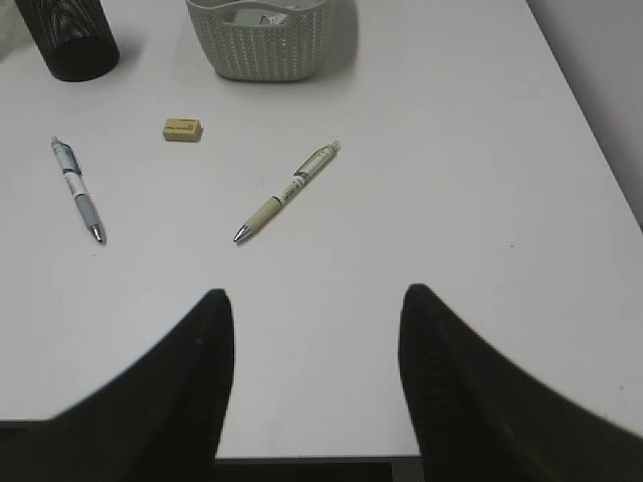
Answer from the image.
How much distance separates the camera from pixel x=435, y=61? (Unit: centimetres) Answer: 56.0 cm
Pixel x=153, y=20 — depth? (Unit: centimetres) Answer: 61.2 cm
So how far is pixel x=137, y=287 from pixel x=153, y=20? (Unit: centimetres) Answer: 38.3 cm
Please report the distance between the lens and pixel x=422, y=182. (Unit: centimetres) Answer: 44.9 cm
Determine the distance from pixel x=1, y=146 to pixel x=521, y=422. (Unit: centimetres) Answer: 54.2 cm
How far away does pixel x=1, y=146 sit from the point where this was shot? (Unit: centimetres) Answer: 47.9 cm
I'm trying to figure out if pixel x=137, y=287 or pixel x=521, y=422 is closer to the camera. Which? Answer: pixel x=521, y=422
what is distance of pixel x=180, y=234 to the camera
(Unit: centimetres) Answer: 41.4 cm
